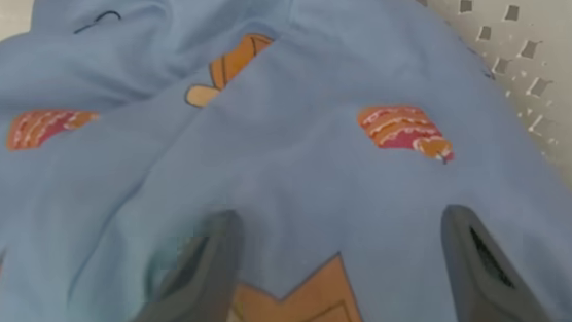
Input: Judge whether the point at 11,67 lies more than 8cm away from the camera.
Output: Yes
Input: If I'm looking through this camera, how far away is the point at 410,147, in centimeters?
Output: I'd say 11cm.
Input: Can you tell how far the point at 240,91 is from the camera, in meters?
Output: 0.13m, roughly.
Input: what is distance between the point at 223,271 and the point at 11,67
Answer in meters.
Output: About 0.10m, straight-line.
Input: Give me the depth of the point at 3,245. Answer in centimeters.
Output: Somewhere near 13cm.
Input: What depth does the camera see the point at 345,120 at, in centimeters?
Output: Close to 12cm.
